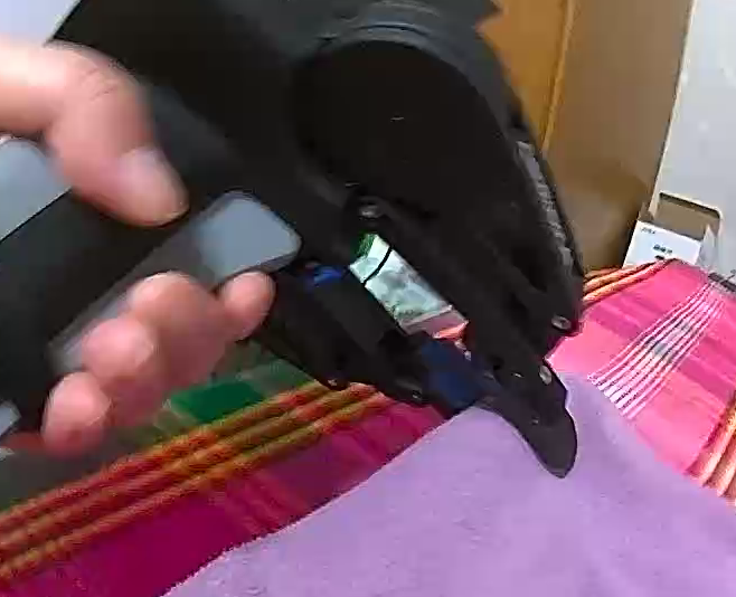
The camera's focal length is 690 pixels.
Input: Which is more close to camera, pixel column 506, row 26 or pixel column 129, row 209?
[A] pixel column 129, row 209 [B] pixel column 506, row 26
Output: [A] pixel column 129, row 209
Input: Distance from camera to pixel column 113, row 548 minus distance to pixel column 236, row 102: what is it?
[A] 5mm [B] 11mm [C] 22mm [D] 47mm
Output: [D] 47mm
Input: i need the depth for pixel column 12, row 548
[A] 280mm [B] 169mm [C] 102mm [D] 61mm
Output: [B] 169mm
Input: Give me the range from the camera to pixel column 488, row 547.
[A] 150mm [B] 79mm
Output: [A] 150mm
